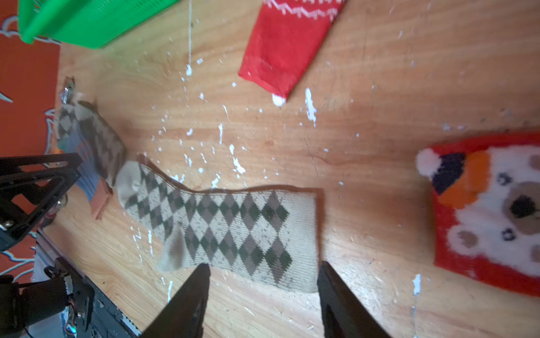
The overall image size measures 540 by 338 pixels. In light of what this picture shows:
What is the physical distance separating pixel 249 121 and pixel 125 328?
1.188 ft

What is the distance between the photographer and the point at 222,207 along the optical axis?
20.7cm

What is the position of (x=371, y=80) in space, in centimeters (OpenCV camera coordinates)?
(8.1, -6.0, 14.3)

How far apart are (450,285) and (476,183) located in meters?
0.061

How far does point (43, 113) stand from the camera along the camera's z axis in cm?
55.9

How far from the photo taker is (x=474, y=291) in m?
0.112

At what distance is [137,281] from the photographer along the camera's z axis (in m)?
0.284

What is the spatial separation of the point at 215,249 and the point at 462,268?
19.9cm

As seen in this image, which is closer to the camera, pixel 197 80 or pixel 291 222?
pixel 291 222

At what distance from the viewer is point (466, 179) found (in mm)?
107

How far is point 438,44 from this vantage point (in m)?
0.124

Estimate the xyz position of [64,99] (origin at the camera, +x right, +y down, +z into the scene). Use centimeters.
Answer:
(-49.2, -14.9, 46.3)

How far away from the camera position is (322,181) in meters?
0.158

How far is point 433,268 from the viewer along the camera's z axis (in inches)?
4.74

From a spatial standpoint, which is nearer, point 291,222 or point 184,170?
point 291,222

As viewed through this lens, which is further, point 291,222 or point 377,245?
point 291,222

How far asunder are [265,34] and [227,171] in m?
0.132
